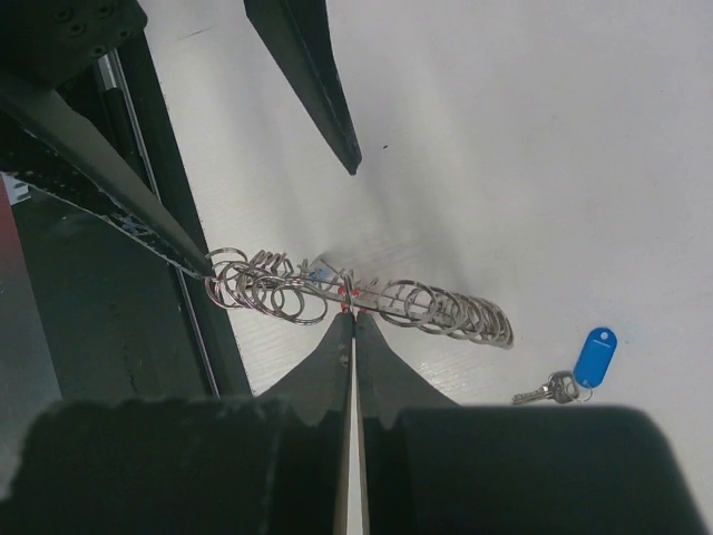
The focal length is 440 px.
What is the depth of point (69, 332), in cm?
38.0
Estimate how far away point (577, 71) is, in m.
0.342
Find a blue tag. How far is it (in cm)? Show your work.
Pixel: (599, 344)
Edges: (583, 386), (607, 328)
Apparent size = sqrt((607 - 583)**2 + (386 - 328)**2) = 63 px
Real size ~ 4.8 cm
Depth = focal length * real size / apparent size = 440 * 4.8 / 63 = 33.5 cm
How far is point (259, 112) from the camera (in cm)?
37.1
